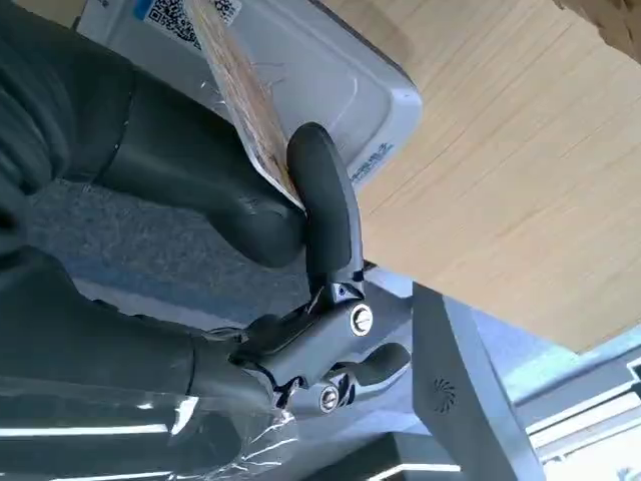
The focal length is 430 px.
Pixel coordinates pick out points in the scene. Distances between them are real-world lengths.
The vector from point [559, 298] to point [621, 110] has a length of 17.5 cm.
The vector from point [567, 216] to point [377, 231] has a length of 12.4 cm.
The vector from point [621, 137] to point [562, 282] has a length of 13.4 cm.
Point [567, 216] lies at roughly 26.7 cm from the camera.
